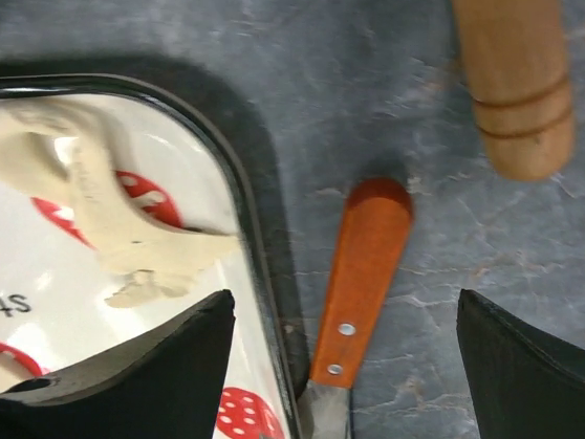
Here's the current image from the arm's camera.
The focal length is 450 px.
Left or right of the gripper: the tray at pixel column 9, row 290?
Left.
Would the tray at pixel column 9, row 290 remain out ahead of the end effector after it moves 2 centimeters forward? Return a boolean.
True
